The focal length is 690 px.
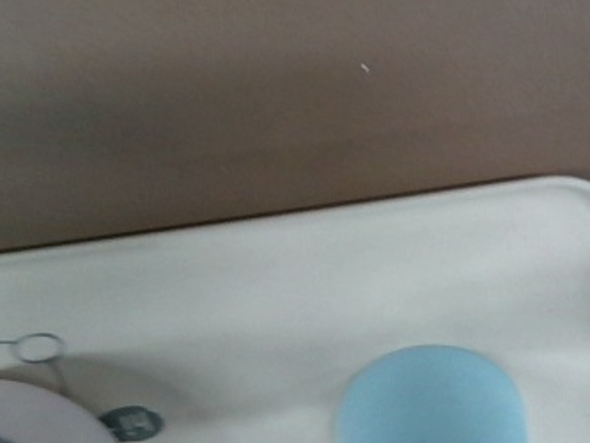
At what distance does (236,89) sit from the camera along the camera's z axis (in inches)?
9.24

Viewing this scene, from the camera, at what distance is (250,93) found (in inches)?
9.23

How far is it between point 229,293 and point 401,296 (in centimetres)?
6.3

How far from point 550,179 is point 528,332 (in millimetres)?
59

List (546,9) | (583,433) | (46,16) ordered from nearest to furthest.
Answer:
1. (546,9)
2. (46,16)
3. (583,433)

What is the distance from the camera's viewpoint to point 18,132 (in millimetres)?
249

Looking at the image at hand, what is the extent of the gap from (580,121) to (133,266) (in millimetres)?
165

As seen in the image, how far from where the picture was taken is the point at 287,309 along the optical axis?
255mm

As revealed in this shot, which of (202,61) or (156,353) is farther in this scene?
(156,353)

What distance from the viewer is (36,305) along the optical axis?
26.7 cm

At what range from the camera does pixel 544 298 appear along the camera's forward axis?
241mm

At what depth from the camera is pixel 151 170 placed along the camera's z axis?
0.25 m

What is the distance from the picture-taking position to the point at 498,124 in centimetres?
22.7

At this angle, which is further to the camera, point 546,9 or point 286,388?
point 286,388

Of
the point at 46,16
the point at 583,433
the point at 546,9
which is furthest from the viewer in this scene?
the point at 583,433

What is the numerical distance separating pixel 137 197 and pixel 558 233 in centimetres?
14.8

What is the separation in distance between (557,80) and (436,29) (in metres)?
0.04

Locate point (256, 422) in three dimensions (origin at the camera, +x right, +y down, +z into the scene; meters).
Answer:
(-0.015, 0.079, 0.272)

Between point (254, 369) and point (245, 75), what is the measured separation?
10.9 cm

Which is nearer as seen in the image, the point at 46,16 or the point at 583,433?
the point at 46,16

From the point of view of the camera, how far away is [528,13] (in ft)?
0.70

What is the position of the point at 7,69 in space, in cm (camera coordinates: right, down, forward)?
(-9.2, -4.9, 24.3)

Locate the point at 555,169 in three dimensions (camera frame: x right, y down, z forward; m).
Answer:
(0.090, -0.018, 0.229)
